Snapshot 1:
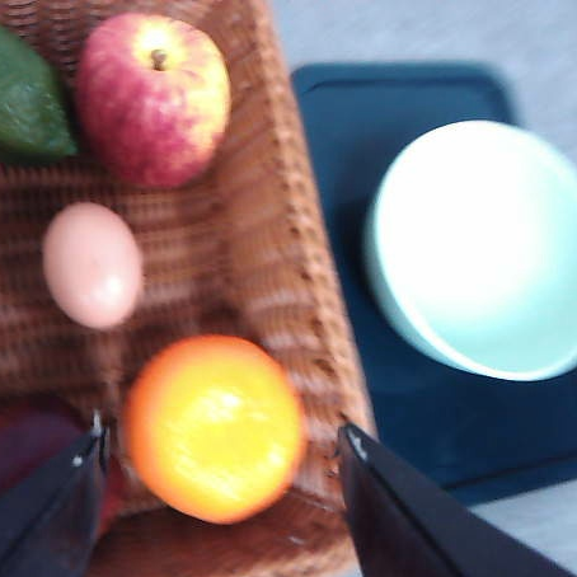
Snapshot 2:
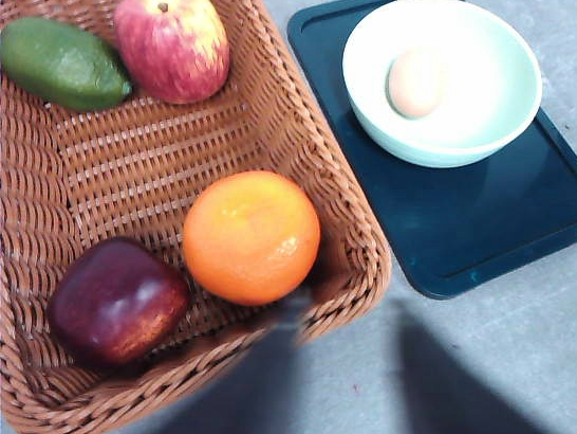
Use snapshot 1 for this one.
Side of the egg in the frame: left.
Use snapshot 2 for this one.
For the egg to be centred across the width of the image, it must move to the left.
